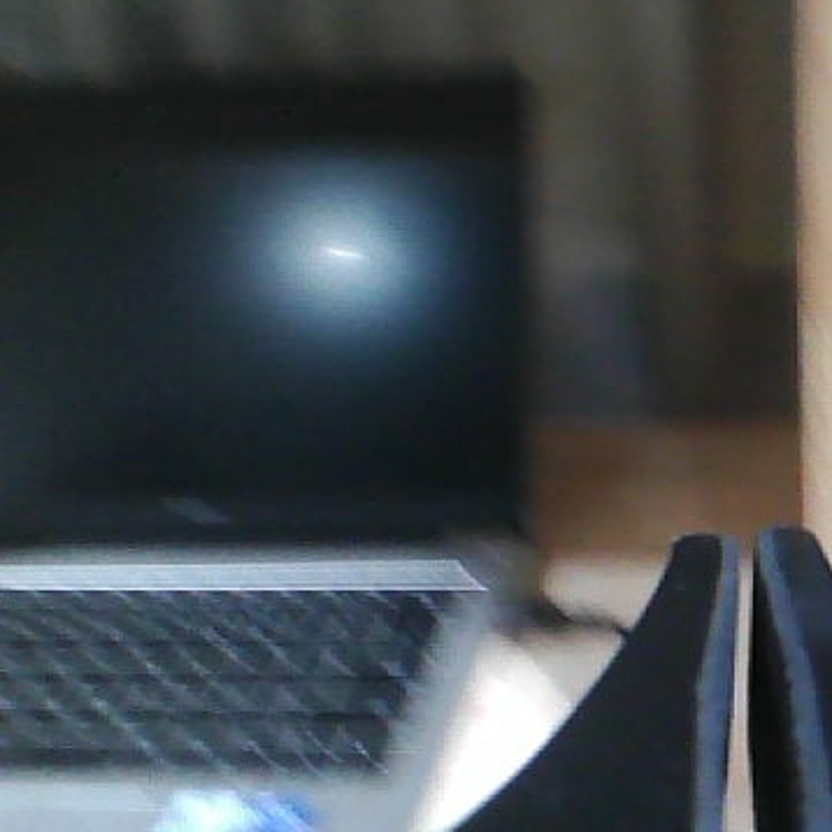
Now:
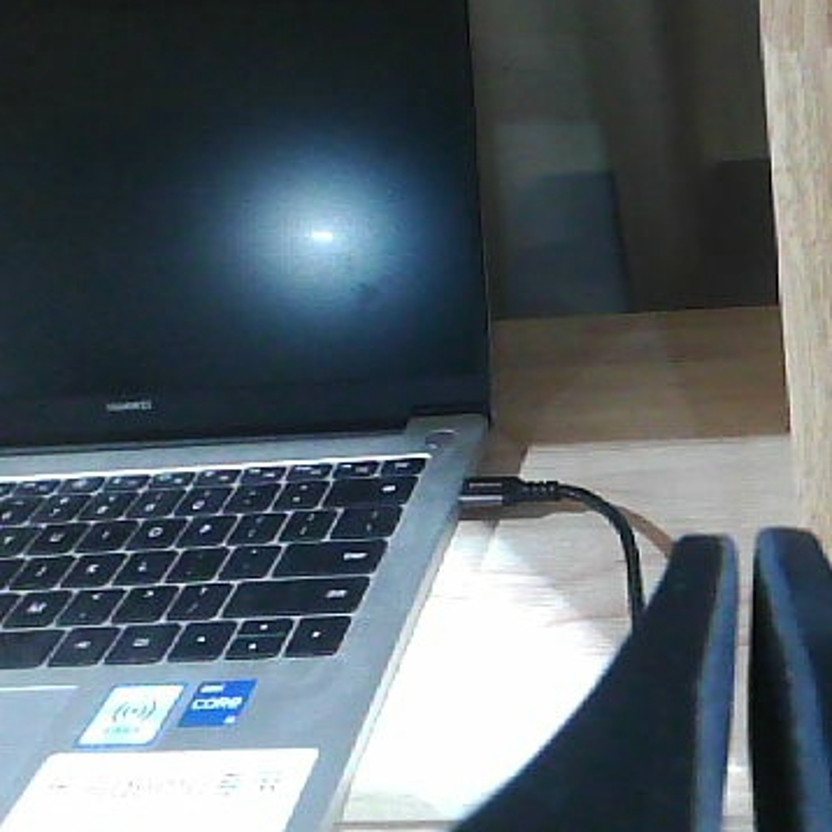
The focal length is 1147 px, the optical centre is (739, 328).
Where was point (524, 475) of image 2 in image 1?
[553, 592]
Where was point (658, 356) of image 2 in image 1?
[680, 475]
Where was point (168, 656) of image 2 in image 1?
[230, 765]
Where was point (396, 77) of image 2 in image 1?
[455, 217]
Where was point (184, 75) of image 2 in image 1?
[262, 206]
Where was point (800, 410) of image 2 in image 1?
hidden
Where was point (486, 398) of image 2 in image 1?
[521, 516]
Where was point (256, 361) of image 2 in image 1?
[311, 470]
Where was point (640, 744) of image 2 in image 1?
on the gripper
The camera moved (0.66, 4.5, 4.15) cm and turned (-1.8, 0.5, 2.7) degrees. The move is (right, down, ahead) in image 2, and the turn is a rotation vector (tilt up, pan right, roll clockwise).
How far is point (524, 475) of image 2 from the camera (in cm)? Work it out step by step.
Same point in image 1: (553, 592)
Lens distortion: small
With the camera's turn undone = (553, 592) rotated by (1.8, -0.5, -2.7) degrees = (556, 563)
Shift in y = 563 - 475 = 88 px
Pixels from centre = 563 - 328 = 235 px
Depth = (focal length × move down - pixels from centre × move ahead) / shift = (1147 × 4.5 - 235 × 4.15) / 88 = (5161.5 - 975.25) / 88 = 4186.25 / 88 = 47.6 cm
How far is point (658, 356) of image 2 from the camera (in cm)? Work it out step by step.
Same point in image 1: (680, 475)
Lens distortion: small
With the camera's turn undone = (680, 475) rotated by (1.8, -0.5, -2.7) degrees = (676, 441)
Shift in y = 441 - 356 = 85 px
Pixels from centre = 441 - 328 = 113 px
Depth = (focal length × move down - pixels from centre × move ahead) / shift = (1147 × 4.5 - 113 × 4.15) / 85 = (5161.5 - 468.95) / 85 = 4692.55 / 85 = 55.2 cm
